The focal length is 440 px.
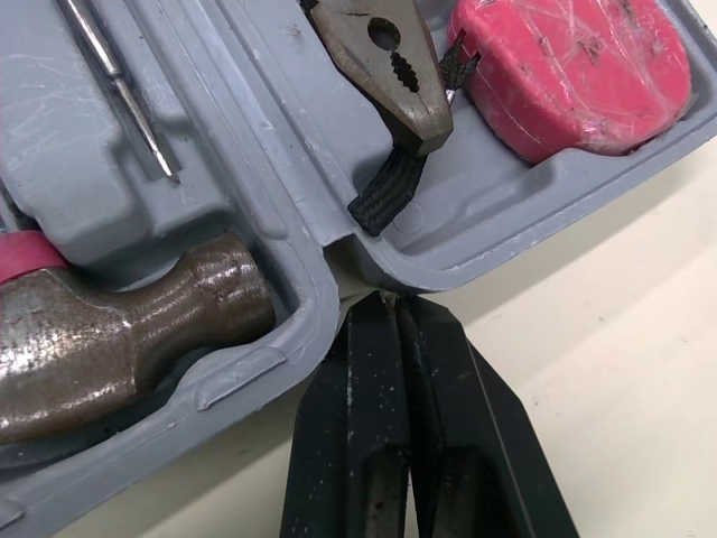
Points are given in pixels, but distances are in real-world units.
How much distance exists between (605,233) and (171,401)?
4.38 inches

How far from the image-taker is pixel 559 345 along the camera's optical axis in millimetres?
107

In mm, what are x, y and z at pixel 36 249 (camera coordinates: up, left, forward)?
(4, 57, 76)

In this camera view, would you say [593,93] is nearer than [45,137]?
No

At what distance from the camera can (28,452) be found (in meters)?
0.072

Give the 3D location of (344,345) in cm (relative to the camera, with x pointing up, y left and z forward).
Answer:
(-1.3, 0.3, 8.0)

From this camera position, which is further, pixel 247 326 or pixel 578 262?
pixel 578 262

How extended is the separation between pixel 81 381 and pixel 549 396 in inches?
3.81

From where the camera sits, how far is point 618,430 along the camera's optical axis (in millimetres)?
104

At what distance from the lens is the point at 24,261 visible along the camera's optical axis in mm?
75

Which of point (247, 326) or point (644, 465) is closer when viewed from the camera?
point (247, 326)

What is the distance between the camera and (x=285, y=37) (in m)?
0.094

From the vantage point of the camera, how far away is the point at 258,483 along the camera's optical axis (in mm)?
88

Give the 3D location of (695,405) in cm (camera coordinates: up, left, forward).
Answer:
(-3.3, -8.5, 11.0)

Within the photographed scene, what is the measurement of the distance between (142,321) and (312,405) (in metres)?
0.035

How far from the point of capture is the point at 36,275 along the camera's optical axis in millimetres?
75

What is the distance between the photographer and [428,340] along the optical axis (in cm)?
7.7

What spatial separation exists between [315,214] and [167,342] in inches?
1.39

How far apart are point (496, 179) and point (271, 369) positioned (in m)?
0.072

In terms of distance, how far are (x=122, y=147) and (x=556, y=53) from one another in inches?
3.96

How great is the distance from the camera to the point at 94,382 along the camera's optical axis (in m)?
0.072
